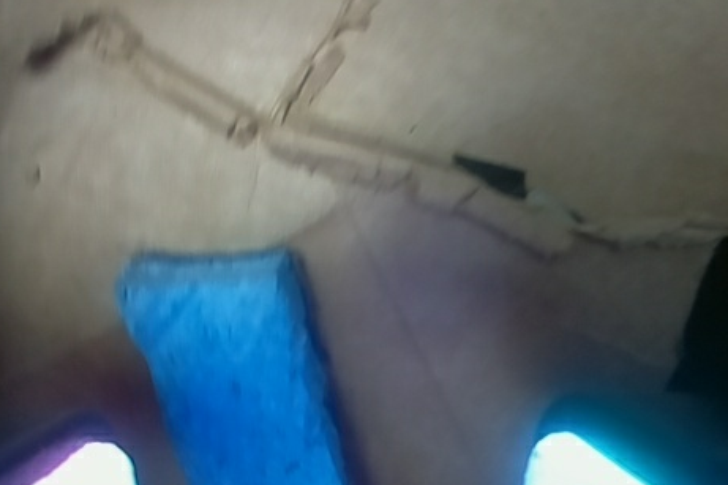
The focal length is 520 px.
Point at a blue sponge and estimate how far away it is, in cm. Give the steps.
Position in the image: (218, 326)
Opposite edges: (181, 462), (332, 422)
Apparent span = √((332 − 181)² + (462 − 422)²) = 156 px
Real span ≈ 2.7 cm
Depth = focal length × real span / apparent span = 520 × 2.7 / 156 = 9.0 cm
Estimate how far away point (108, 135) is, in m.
0.10
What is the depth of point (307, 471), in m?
0.09
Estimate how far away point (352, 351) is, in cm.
9.9
